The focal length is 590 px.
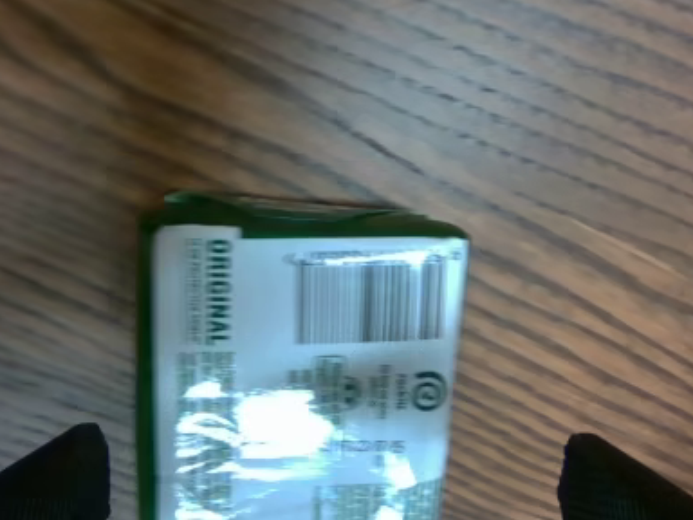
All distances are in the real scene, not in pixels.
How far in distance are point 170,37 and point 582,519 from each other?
0.108 m

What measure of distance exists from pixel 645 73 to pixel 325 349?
0.299 ft

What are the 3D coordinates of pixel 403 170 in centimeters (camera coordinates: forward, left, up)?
(12.1, -1.2, 1.8)

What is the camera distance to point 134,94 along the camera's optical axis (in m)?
0.109

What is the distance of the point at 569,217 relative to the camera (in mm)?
129

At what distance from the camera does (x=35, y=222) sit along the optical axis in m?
0.112

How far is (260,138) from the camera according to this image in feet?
0.377

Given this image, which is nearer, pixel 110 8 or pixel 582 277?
pixel 110 8

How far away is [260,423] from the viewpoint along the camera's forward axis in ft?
0.316

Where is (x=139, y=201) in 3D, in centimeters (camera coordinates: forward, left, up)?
(11.4, 4.0, 1.2)

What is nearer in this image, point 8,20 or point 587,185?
point 8,20

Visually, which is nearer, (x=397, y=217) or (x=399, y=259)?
(x=399, y=259)

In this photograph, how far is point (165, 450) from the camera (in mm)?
95

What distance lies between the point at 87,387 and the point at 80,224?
0.034 metres

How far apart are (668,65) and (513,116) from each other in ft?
0.119

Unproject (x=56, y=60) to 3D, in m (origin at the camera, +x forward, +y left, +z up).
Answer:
(0.106, 0.053, 0.037)

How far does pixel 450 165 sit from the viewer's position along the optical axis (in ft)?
0.401

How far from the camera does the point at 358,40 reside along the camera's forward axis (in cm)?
11.3

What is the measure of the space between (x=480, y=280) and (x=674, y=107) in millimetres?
56

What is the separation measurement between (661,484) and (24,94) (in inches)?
4.73

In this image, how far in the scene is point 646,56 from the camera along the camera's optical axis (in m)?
0.123
